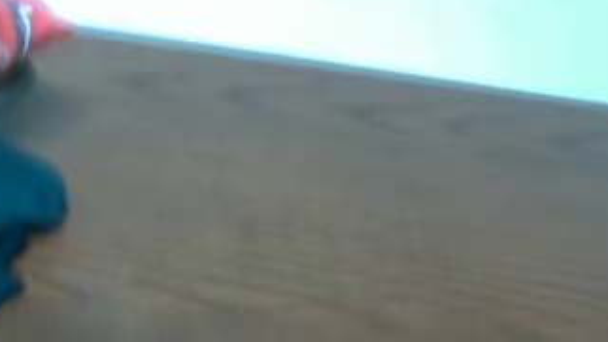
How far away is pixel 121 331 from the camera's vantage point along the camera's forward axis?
0.970ft

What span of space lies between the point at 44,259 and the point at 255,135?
0.20 m

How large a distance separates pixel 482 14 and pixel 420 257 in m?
0.32

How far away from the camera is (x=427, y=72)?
64.2 centimetres

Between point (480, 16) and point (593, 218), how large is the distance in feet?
0.76

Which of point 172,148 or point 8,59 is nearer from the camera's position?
point 8,59

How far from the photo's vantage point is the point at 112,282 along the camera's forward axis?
0.32 m

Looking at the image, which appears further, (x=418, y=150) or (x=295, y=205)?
(x=418, y=150)

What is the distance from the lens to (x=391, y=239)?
0.41m

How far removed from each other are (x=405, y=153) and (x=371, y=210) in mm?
93

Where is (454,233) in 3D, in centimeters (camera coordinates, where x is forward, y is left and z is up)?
(43.1, -10.1, -4.3)

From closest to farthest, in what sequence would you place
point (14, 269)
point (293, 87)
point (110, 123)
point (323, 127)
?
point (14, 269) < point (110, 123) < point (323, 127) < point (293, 87)

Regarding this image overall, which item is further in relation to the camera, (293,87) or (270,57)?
(270,57)

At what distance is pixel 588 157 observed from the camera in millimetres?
574

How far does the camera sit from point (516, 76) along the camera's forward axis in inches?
25.91

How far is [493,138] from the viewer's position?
0.56 meters

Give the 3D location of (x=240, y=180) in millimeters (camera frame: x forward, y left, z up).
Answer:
(424, 45, -7)

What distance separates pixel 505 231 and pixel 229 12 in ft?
1.03

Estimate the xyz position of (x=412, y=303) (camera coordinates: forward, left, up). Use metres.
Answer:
(0.363, -0.062, -0.077)

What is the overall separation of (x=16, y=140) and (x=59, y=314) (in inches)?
6.25

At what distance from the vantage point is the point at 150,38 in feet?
1.90

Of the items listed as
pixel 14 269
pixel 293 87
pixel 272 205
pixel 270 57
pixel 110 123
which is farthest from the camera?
pixel 270 57

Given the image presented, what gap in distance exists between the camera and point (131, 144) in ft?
1.40
